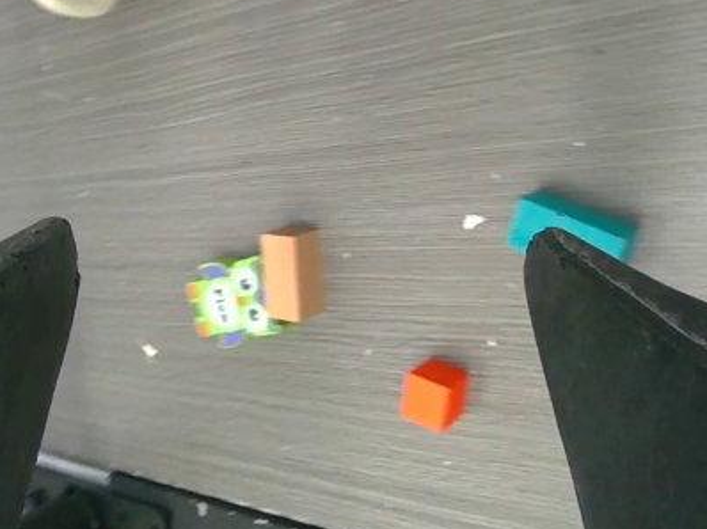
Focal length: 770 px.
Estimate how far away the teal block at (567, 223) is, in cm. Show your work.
Actual size ≈ 5.3 cm
Edges: (513, 219), (637, 230)
Apparent size = sqrt((637 - 513)^2 + (230 - 219)^2) = 124 px
Depth = focal length * actual size / apparent size = 770 * 5.3 / 124 = 32.9 cm
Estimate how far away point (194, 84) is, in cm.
49.8
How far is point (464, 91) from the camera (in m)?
0.39
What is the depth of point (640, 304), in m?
0.10
